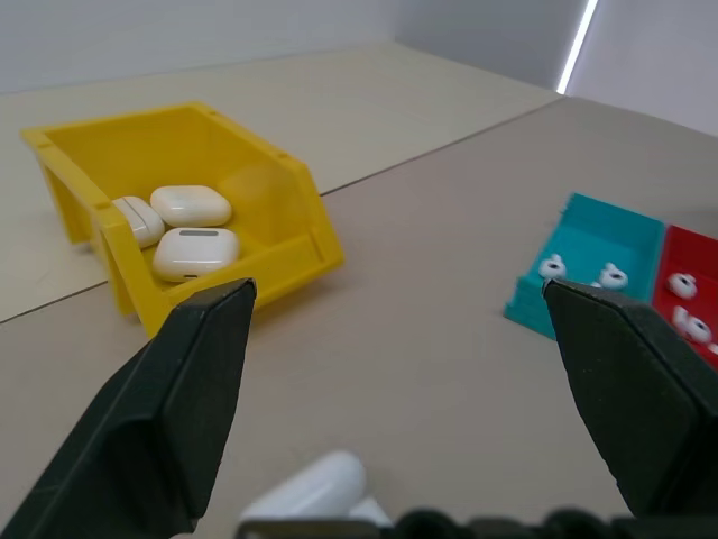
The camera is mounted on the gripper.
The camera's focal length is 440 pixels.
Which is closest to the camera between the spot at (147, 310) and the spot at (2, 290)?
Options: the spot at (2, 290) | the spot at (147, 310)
the spot at (147, 310)
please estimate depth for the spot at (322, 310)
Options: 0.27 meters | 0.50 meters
0.27 meters
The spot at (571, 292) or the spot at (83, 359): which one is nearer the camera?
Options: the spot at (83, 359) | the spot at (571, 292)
the spot at (571, 292)
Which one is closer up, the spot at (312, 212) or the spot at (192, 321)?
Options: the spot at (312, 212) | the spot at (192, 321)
the spot at (192, 321)
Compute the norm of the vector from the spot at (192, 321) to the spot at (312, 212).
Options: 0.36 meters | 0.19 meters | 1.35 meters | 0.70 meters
0.19 meters
